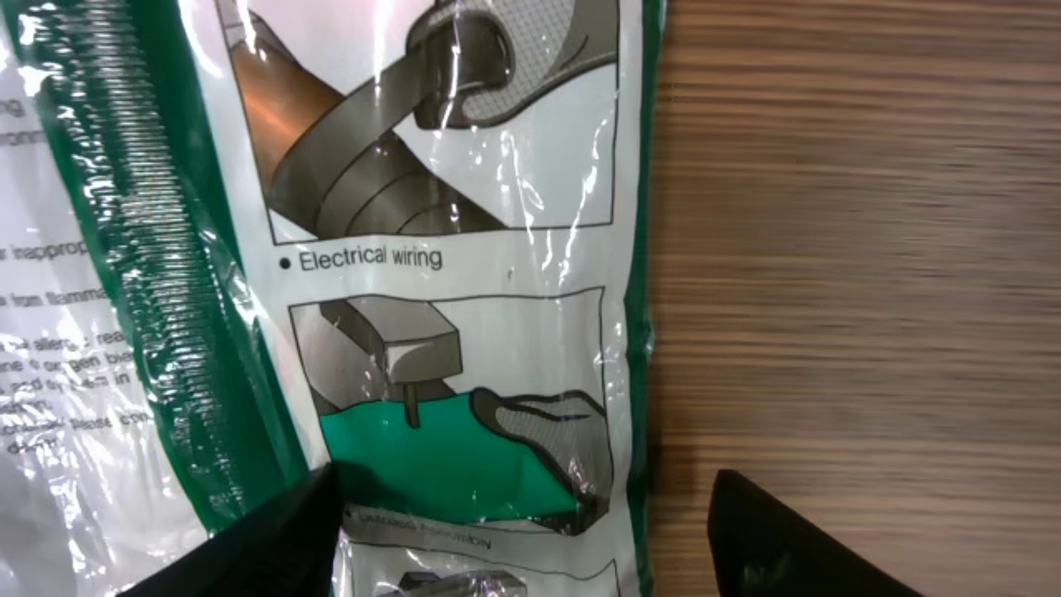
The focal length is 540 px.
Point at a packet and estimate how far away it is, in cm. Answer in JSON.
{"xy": [352, 166], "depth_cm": 7.5}
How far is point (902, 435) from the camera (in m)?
0.10
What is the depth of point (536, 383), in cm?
8.4
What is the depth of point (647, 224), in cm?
8.5
